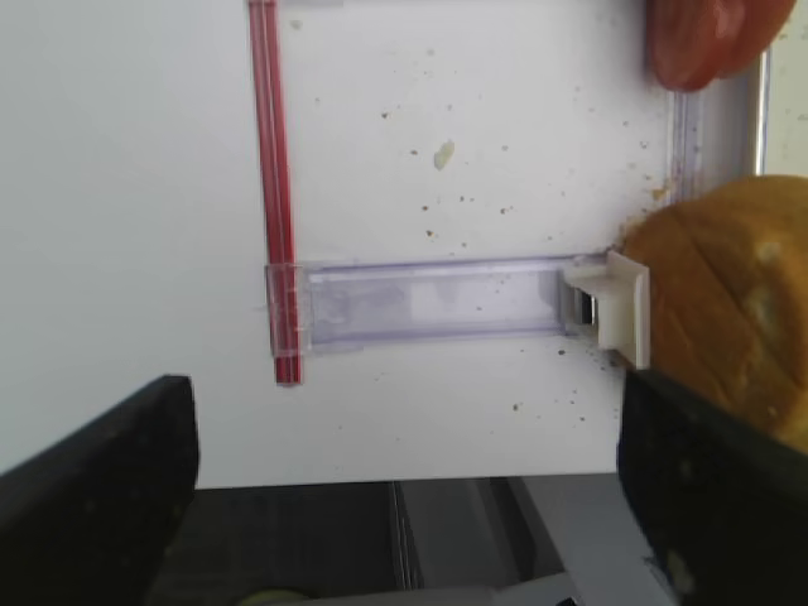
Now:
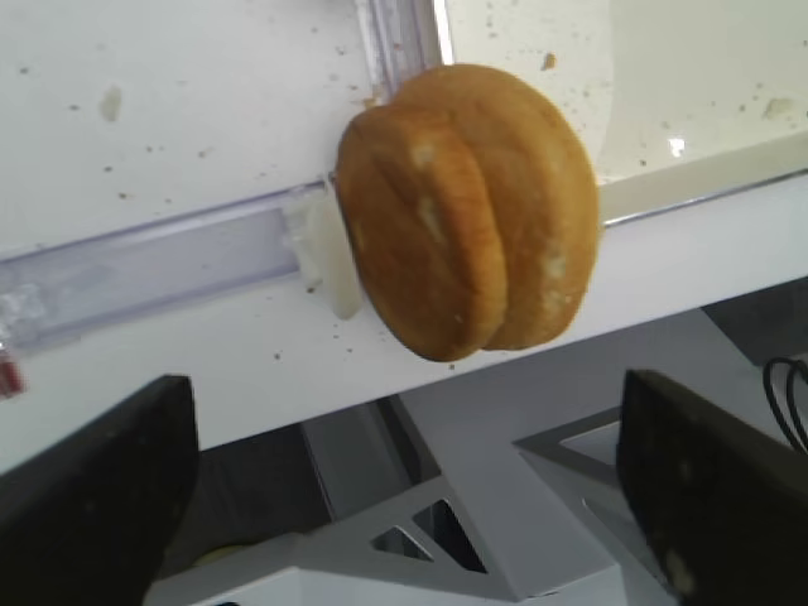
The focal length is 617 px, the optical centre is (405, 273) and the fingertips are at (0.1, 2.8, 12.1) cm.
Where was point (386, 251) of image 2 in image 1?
[682, 332]
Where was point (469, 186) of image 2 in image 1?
out of view
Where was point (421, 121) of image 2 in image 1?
[763, 220]
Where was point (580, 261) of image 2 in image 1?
out of view
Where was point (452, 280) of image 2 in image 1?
[777, 373]
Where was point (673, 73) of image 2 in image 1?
out of view
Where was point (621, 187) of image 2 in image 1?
out of view
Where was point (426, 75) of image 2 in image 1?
[756, 180]
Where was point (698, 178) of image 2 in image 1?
out of view
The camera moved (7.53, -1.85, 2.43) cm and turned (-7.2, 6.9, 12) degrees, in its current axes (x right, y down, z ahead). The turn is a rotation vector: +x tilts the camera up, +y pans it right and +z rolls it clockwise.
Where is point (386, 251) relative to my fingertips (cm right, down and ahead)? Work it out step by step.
Match in image 1: (682, 332)
Lens distortion: small
With the camera's turn undone = (682, 332) rotated by (7.2, -6.9, -12) degrees = (596, 205)
Parallax in x = 596 - 386 = 210 px
Pixels from centre = 596 - 405 = 191 px
Depth = (focal length · move right - pixels from centre · move ahead) / parallax = (617 · 7.53 - 191 · 2.43) / 210 = (4646.01 - 464.13) / 210 = 4181.88 / 210 = 19.9 cm
Right of the camera = (x - centre x) · depth / focal length = (386 - 405) · 19.9 / 617 = -0.6 cm
Down from the camera = (y - centre y) · depth / focal length = (251 - 273) · 19.9 / 617 = -0.7 cm
Offset = (right, down, depth) - fingertips = (-0.6, -0.7, 19.9) - (0.1, 2.8, 12.1) = (-0.7, -3.5, 7.8) cm
Between the fingers? no
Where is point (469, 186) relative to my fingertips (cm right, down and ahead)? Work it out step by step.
Match in image 1: out of view, so can't triangulate
Depth ≈ 16.7 cm
Right of the camera = (x - centre x) · depth / focal length = (469 - 405) · 16.7 / 617 = 1.7 cm
Down from the camera = (y - centre y) · depth / focal length = (186 - 273) · 16.7 / 617 = -2.4 cm
Offset = (right, down, depth) - fingertips = (1.7, -2.4, 16.7) - (0.1, 2.8, 12.1) = (1.6, -5.2, 4.6) cm
Between the fingers? no
